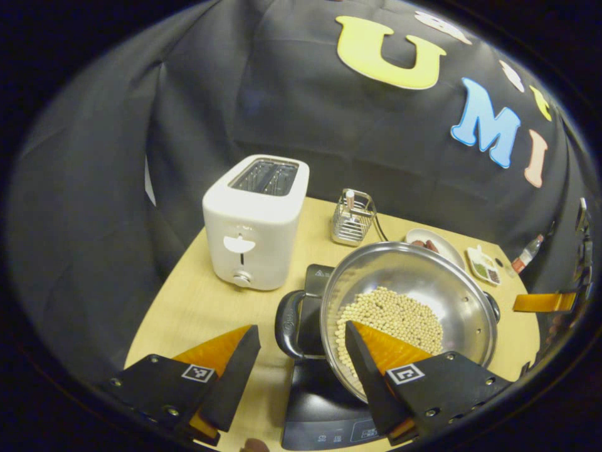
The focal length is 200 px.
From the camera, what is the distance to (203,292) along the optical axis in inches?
11.28

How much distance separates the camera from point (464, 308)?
219 millimetres

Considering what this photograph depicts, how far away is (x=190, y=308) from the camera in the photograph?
0.256 m

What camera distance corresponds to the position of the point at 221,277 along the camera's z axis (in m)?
0.295

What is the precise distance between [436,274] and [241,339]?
11.90 inches

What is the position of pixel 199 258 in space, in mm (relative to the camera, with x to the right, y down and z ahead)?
(-194, 69, 343)

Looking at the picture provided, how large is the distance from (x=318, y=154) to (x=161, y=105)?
54.4cm

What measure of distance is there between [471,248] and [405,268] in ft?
1.762

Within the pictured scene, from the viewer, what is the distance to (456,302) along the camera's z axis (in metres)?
0.234

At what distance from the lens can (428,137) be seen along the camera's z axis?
1.497 feet

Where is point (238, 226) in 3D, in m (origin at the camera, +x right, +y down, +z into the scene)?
(-0.069, 0.001, 0.216)

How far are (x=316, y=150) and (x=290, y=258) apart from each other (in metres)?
0.377

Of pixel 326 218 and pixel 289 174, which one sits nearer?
pixel 289 174

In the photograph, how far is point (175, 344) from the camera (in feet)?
0.646

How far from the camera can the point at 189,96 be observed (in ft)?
1.316

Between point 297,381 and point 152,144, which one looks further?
point 152,144

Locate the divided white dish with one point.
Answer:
(484, 266)

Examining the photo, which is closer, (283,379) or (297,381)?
(297,381)
